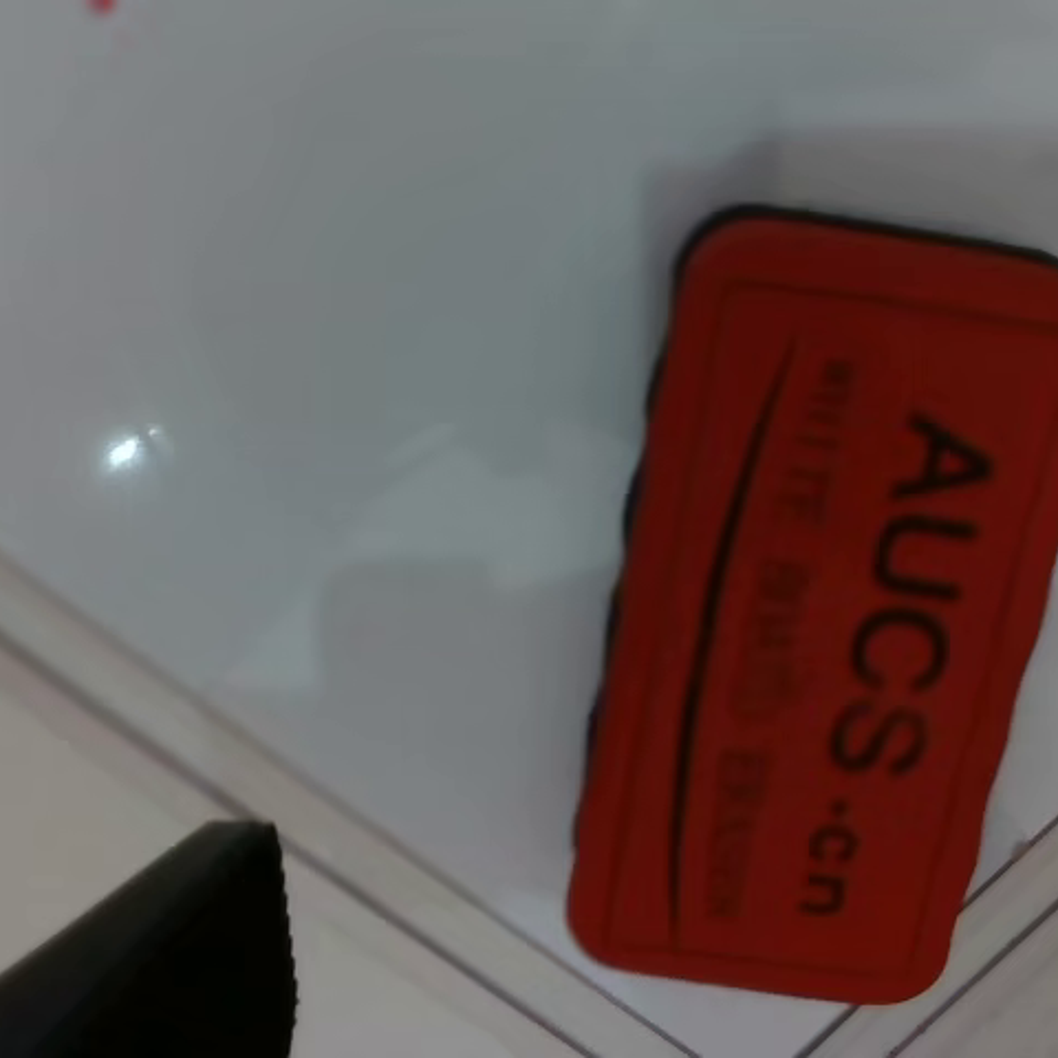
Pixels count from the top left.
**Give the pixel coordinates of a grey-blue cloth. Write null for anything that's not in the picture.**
null

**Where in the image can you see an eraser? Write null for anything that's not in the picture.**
(845, 598)

